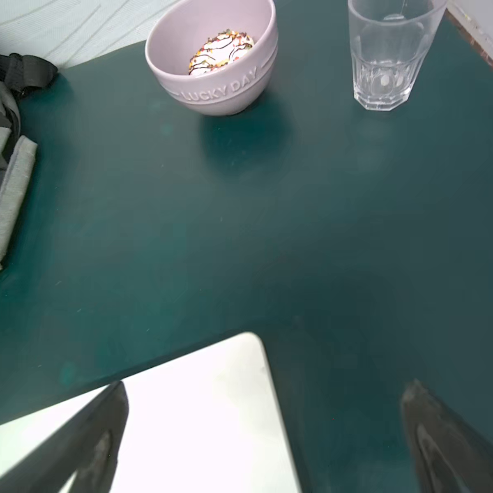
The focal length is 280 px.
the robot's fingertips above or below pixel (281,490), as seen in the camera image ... Above.
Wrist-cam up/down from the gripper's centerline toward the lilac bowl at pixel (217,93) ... Up.
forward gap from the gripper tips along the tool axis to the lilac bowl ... 195 millimetres.
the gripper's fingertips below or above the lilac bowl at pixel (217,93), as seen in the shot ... Below.
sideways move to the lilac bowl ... 34 millimetres left.
